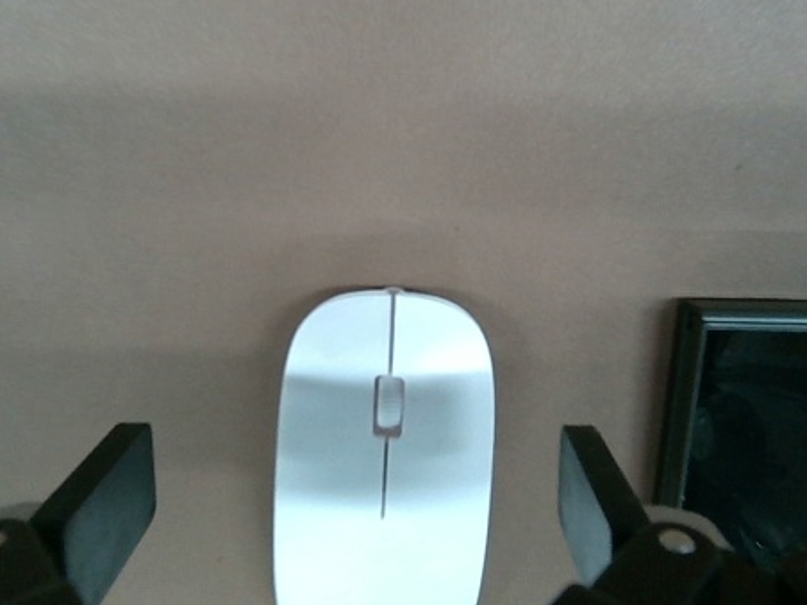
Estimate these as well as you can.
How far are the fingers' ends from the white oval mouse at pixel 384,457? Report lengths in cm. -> Roughly 1.2 cm.
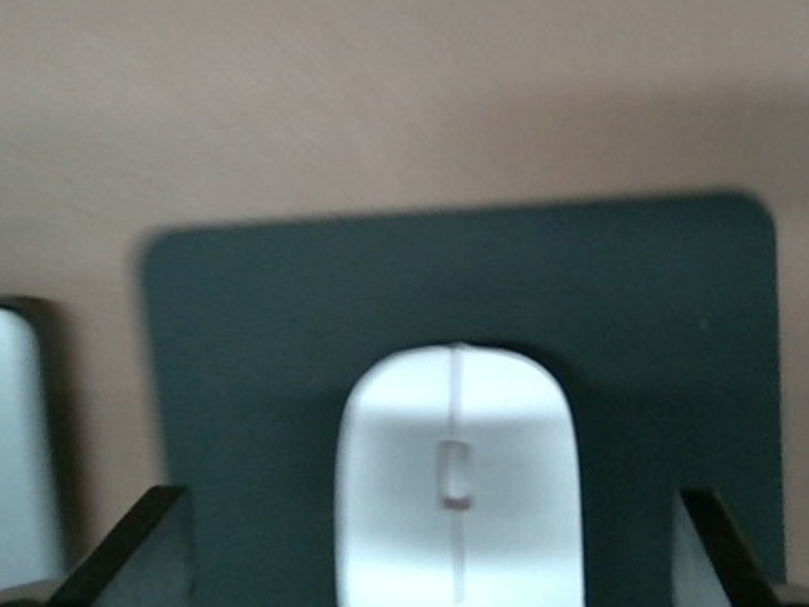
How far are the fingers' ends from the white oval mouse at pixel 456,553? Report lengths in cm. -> Roughly 3.7 cm.
